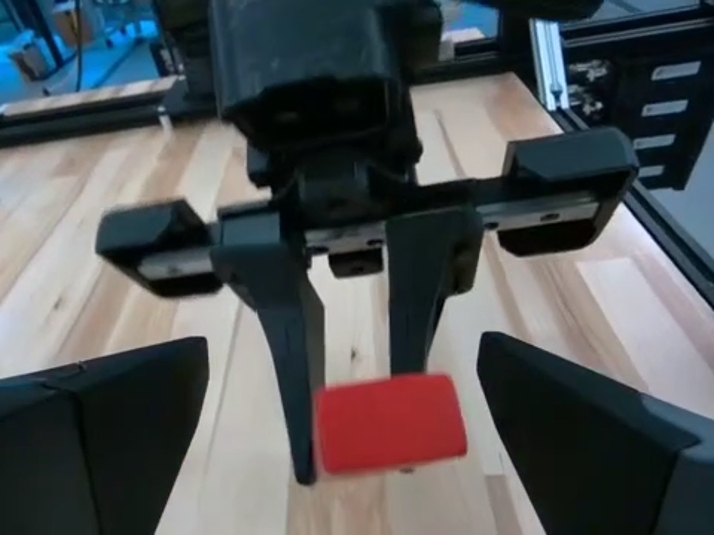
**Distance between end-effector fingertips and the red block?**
0.028 meters

